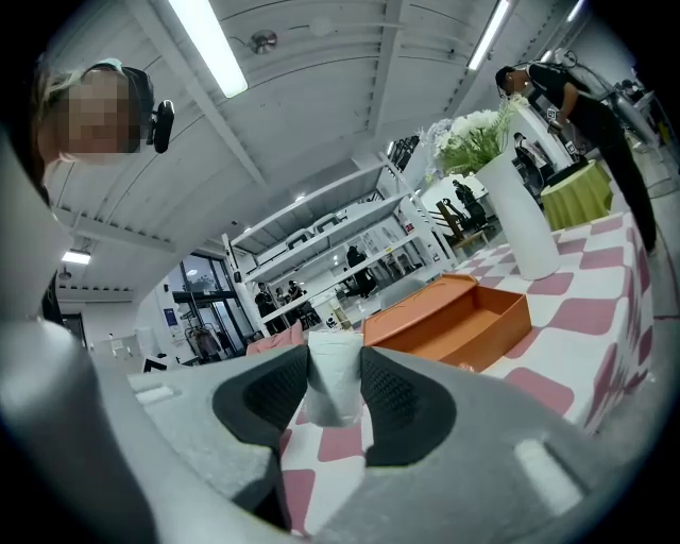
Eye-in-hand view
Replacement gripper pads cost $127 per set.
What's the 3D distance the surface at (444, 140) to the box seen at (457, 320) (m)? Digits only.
0.35

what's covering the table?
A pink and white checkered tablecloth

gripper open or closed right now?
The gripper is closed on a white object.

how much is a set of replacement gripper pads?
$127 per set

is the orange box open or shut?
The orange box is open.

